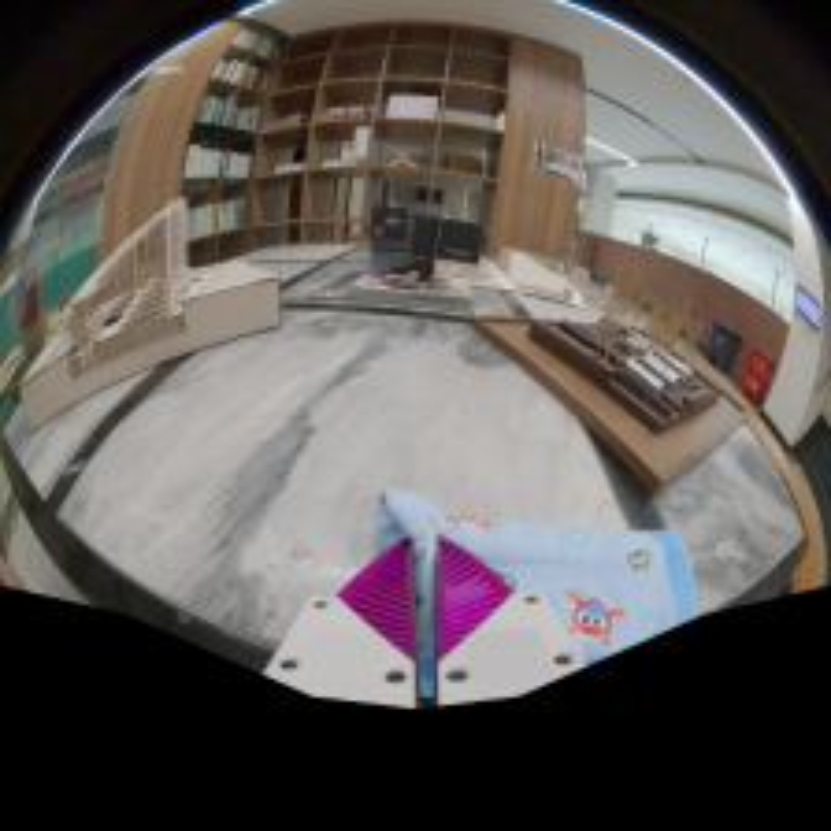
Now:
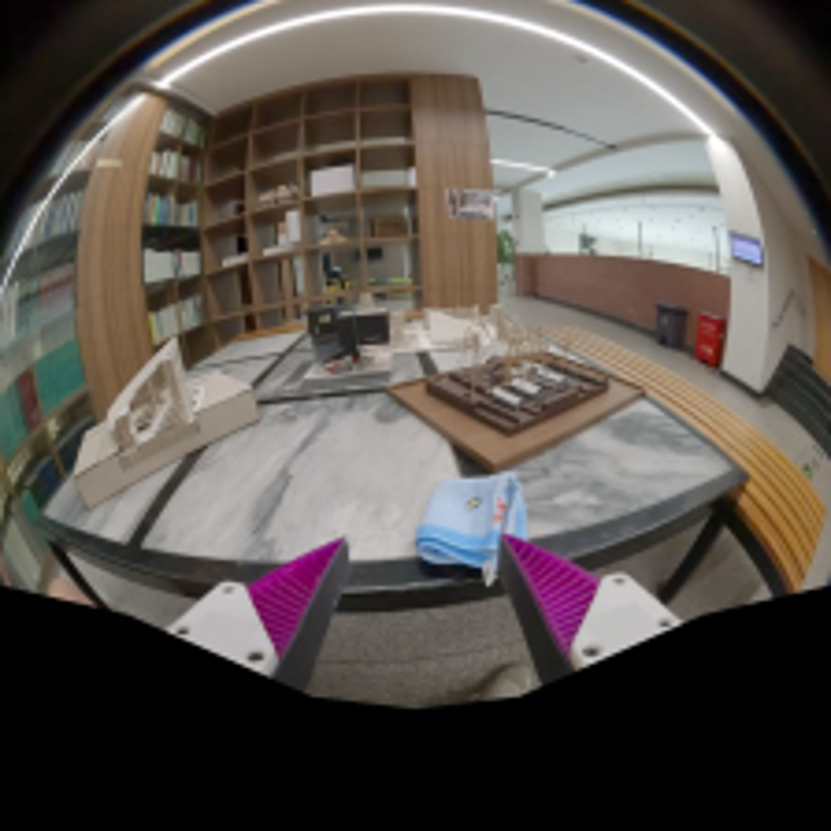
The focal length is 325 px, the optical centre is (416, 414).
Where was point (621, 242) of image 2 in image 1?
[683, 251]
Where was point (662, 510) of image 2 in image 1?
[778, 574]
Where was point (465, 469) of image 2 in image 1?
[614, 475]
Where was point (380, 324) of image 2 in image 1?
[472, 236]
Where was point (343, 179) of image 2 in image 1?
[424, 108]
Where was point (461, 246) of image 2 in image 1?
[540, 202]
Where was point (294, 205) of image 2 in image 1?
[366, 123]
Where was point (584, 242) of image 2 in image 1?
[646, 239]
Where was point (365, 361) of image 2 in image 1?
[437, 283]
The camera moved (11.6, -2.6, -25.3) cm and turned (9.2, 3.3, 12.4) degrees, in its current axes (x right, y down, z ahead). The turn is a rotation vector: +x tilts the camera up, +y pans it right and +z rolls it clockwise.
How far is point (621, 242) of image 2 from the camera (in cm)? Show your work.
Match in image 1: (683, 251)
Lens distortion: too large to triangulate
Depth by eye ≈ 457.1 cm
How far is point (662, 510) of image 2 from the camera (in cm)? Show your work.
Match in image 1: (778, 574)
Lens distortion: too large to triangulate
Depth by eye ≈ 37.2 cm
